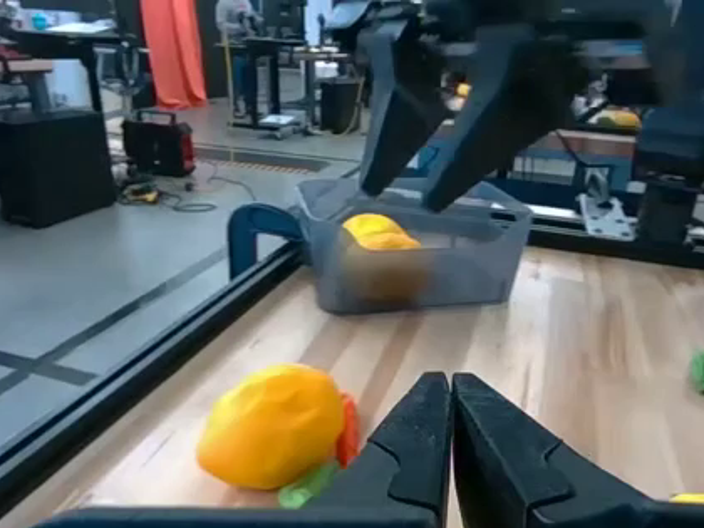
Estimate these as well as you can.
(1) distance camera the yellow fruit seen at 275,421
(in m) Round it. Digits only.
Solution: 0.26
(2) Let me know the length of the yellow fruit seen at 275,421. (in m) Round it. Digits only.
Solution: 0.07
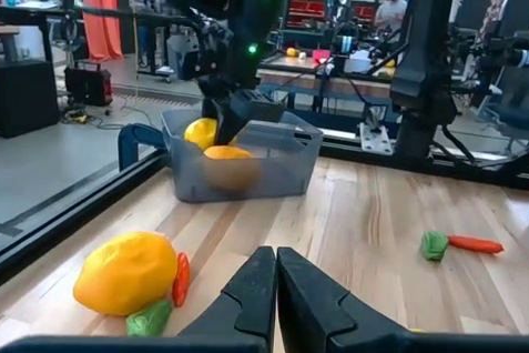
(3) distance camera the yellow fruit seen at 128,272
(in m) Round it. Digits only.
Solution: 0.25
